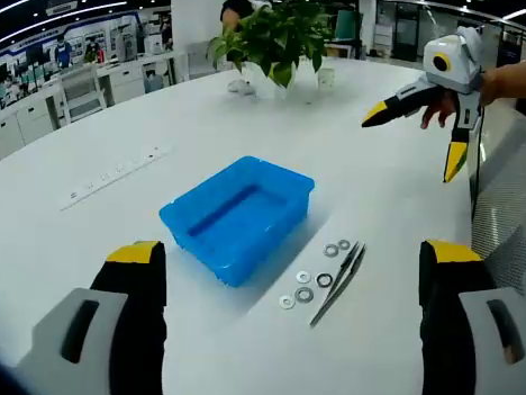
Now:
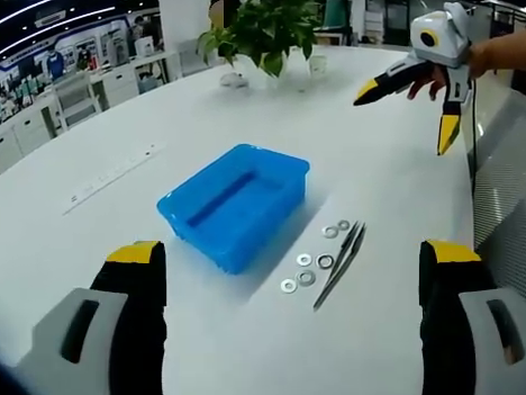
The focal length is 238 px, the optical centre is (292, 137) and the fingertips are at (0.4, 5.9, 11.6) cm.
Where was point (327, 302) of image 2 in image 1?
[325, 319]
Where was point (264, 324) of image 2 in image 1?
[261, 337]
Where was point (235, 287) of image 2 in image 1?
[234, 299]
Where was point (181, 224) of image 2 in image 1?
[182, 233]
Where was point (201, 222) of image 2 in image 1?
[202, 232]
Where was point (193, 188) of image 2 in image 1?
[197, 198]
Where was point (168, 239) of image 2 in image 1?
[168, 242]
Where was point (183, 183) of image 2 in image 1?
[187, 193]
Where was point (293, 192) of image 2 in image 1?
[296, 209]
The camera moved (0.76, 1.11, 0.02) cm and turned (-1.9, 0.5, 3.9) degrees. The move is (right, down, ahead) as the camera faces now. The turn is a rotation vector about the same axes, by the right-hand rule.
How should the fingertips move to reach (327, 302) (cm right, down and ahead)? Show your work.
Match in image 1: (325, 319)
Lens distortion: too large to triangulate
Estimated depth ≈ 18.6 cm
Right of the camera ≈ 3.4 cm
Down from the camera ≈ 15.8 cm
From the fingertips = (right, down, depth) − fingertips = (3.4, 15.8, 18.6) − (0.4, 5.9, 11.6) = (3.0, 9.9, 7.0) cm
Between the fingers? no
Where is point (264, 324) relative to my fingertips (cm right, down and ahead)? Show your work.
Match in image 1: (261, 337)
Lens distortion: too large to triangulate
Estimated depth ≈ 16.7 cm
Right of the camera ≈ -2.5 cm
Down from the camera ≈ 17.1 cm
From the fingertips = (right, down, depth) − fingertips = (-2.5, 17.1, 16.7) − (0.4, 5.9, 11.6) = (-2.9, 11.2, 5.1) cm
Between the fingers? no
